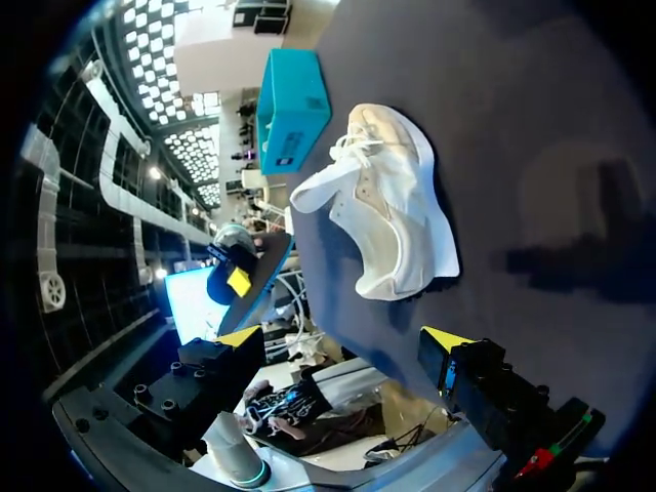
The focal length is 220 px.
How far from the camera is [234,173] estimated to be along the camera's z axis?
20.975ft

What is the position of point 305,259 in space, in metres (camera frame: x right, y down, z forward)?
(-0.153, 0.033, 0.891)

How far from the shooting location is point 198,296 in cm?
149.9

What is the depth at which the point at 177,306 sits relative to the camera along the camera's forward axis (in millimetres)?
1398

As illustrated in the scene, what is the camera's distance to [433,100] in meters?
0.211

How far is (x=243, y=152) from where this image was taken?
20.557 feet

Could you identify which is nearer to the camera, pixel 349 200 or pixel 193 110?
pixel 349 200

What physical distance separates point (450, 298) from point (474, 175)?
162mm

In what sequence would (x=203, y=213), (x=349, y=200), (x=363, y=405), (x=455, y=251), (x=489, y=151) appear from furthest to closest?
1. (x=203, y=213)
2. (x=363, y=405)
3. (x=349, y=200)
4. (x=455, y=251)
5. (x=489, y=151)

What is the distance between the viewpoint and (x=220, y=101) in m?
4.892

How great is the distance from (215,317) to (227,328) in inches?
65.93

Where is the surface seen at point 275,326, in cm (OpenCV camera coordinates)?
(-165.6, 183.2, 490.0)

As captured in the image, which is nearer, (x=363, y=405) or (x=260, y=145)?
(x=260, y=145)

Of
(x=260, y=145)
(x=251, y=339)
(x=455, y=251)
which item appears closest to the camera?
(x=251, y=339)

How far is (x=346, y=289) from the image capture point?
56.8 cm

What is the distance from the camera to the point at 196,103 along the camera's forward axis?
4342 millimetres

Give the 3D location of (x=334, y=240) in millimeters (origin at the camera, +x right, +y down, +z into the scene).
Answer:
(-21, -31, 581)

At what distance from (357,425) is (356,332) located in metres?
2.620

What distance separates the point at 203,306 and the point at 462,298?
1.885m

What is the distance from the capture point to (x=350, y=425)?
2.131m

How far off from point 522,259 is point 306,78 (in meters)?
0.605

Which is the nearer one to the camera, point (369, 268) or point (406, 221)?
point (406, 221)
